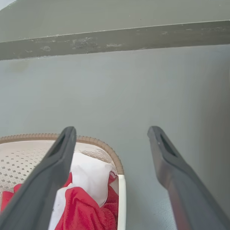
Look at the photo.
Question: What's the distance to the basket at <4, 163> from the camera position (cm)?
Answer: Its depth is about 34.9 cm.

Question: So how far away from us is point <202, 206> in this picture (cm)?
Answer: It's roughly 6.1 cm from the lens.

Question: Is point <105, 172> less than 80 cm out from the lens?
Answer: yep

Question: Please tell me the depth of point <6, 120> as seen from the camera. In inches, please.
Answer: I'd estimate 20.8 in.

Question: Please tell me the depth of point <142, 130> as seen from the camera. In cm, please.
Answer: Close to 43.0 cm.

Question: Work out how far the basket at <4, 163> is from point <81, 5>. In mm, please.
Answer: 521 mm or so.

